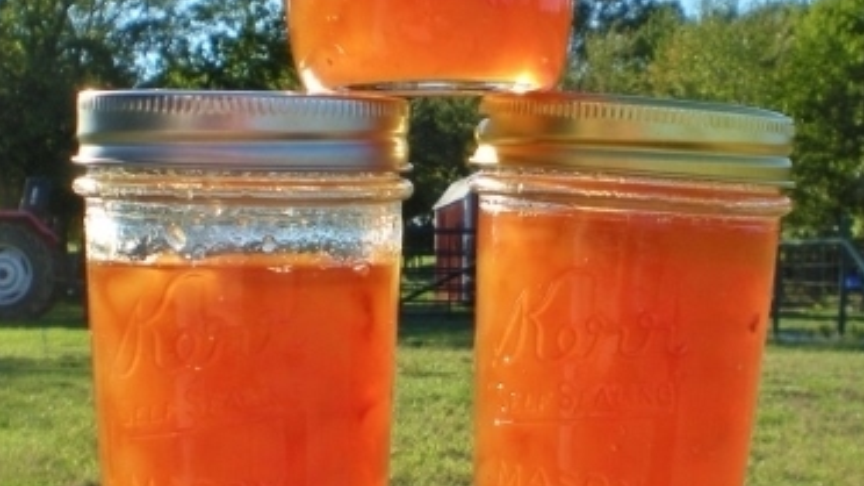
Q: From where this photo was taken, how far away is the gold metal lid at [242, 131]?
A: Around 47 centimeters.
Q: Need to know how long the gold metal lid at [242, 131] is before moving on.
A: Roughly 7 centimeters.
